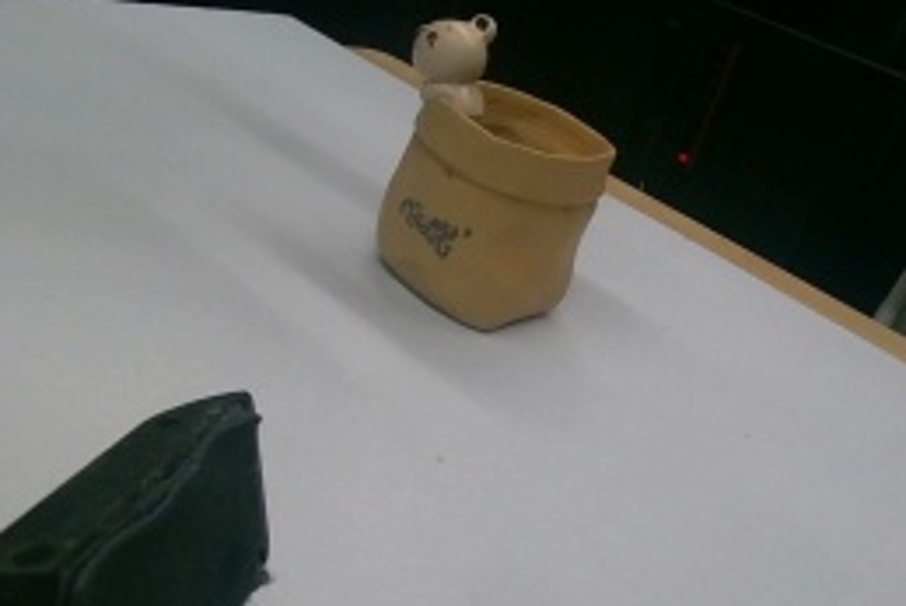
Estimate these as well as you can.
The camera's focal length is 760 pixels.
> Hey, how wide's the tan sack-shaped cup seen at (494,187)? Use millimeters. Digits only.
76
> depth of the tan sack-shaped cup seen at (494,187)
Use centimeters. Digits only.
27.3
